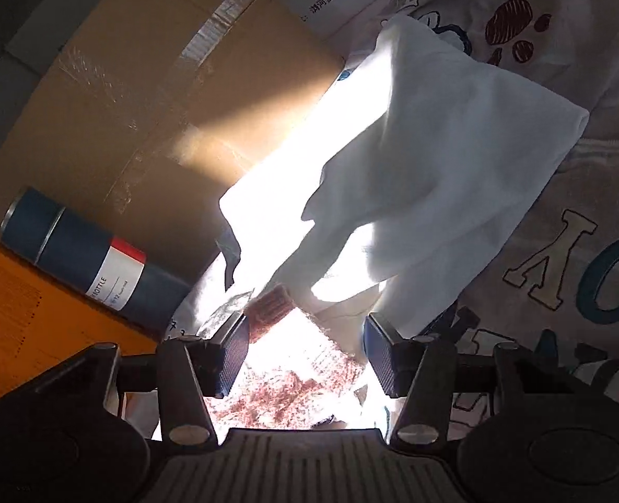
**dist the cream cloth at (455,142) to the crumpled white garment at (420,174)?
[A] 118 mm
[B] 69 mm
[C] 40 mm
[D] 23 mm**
D

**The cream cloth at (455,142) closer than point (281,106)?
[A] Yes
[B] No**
A

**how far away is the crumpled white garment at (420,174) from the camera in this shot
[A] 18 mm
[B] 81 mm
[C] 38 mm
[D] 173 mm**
D

